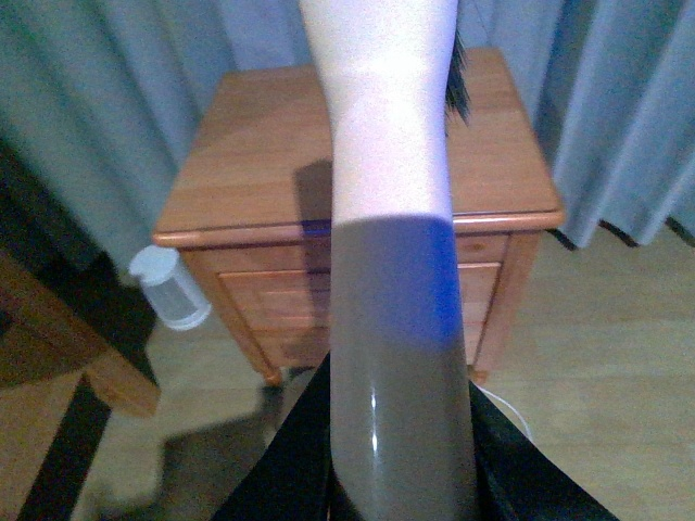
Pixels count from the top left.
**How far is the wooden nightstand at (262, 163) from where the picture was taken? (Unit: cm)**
Around 54.1 centimetres

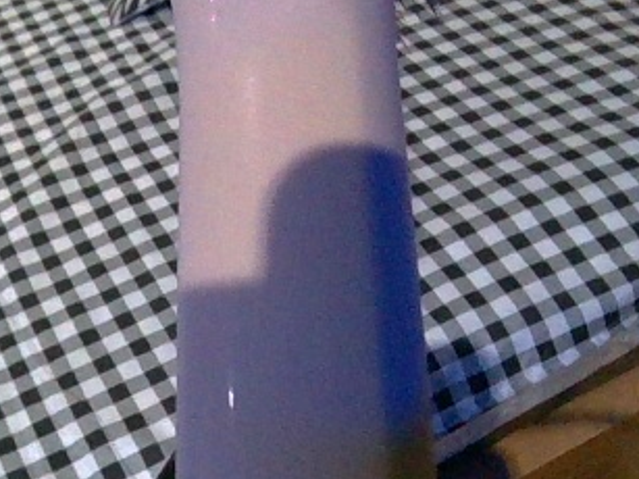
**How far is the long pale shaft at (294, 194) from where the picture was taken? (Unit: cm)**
Around 7.6 centimetres

